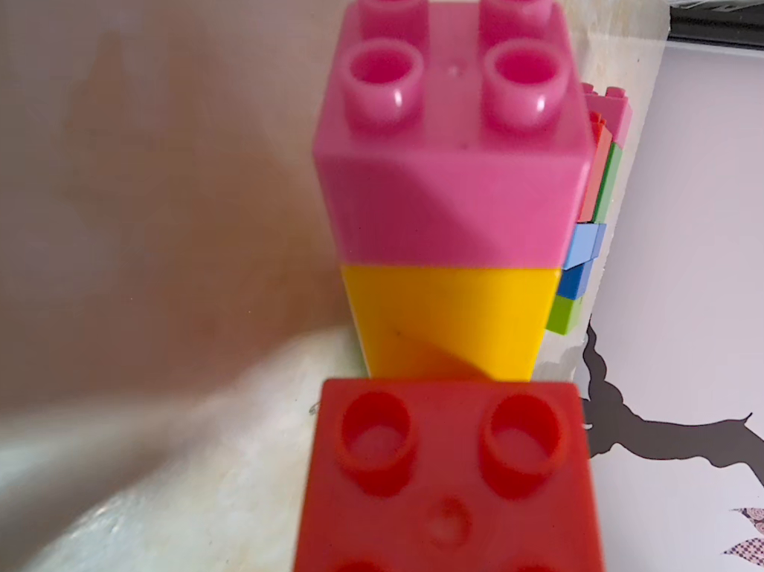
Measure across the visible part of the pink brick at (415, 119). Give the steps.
Physical size ≈ 3.2 cm
Opposite edges: (320, 119), (588, 119)
Apparent size = 588 - 320 = 268 px
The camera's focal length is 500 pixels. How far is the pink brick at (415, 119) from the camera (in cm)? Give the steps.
Distance from the camera = focal length × physical size / apparent size = 500 × 3.2 / 268 = 6.0 cm
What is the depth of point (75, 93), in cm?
6.1
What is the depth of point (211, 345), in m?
0.092
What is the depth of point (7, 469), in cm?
6.6
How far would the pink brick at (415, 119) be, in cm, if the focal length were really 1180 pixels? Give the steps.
Distance from the camera = focal length × physical size / apparent size = 1180 × 3.2 / 268 = 14.1 cm
